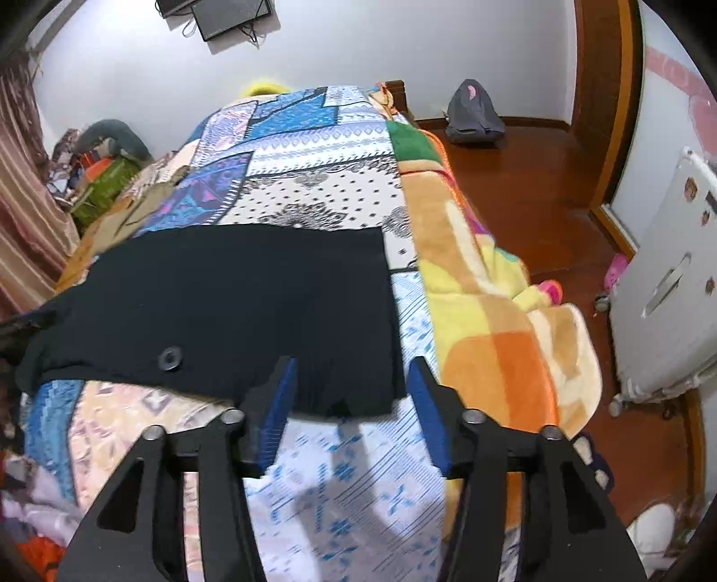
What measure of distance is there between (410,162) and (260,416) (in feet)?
1.301

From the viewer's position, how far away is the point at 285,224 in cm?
29.5

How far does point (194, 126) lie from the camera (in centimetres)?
128.9

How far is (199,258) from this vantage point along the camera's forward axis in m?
0.228

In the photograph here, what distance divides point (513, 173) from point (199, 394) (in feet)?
5.048

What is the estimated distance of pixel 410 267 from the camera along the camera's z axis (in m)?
0.248

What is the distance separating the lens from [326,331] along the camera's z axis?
0.186 m

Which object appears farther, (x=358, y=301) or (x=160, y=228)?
(x=160, y=228)

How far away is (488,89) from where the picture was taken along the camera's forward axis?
4.051 ft

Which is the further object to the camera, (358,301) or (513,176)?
(513,176)

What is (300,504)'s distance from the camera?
4.84 inches

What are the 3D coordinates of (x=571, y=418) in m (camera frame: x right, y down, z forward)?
(0.180, 0.099, 0.155)

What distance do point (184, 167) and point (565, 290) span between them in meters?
1.228

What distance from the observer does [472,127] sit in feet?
3.874

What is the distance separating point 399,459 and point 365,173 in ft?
1.100

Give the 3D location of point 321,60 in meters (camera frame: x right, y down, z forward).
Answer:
(-0.159, -1.310, 1.104)

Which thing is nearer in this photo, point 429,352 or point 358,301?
point 429,352

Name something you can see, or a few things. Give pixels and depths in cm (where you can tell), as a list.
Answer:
- white appliance (663,291)
- pants (247,305): 19.5 cm
- grey backpack (475,112): 115.5 cm
